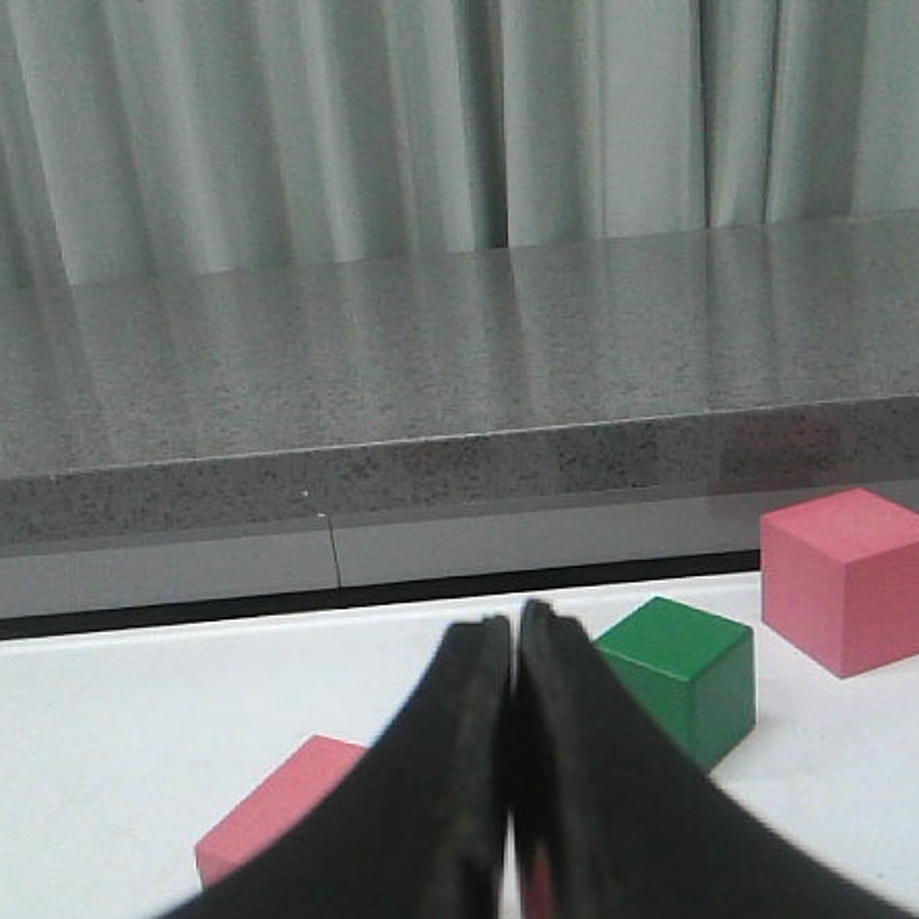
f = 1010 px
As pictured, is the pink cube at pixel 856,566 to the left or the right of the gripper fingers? Right.
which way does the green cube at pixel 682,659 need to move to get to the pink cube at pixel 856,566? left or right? Right.
